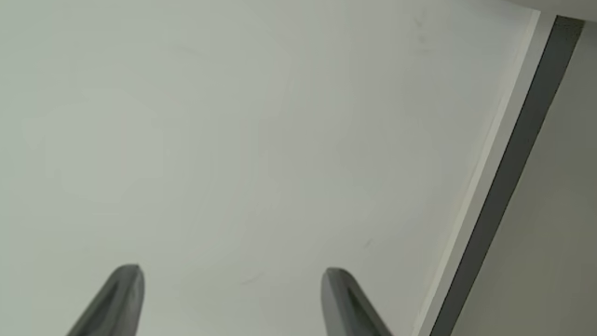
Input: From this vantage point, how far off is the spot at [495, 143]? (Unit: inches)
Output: I'd say 26 inches.
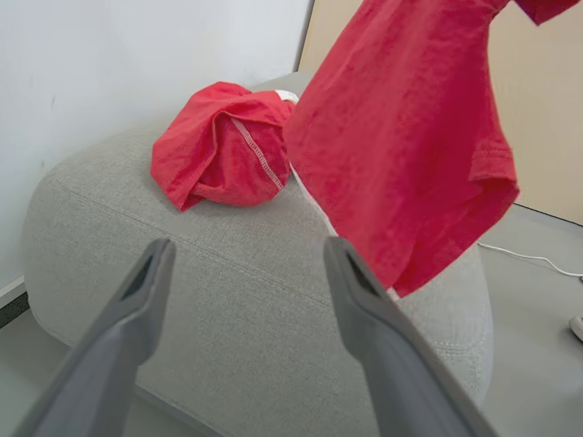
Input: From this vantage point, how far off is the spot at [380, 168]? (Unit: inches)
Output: I'd say 10 inches.
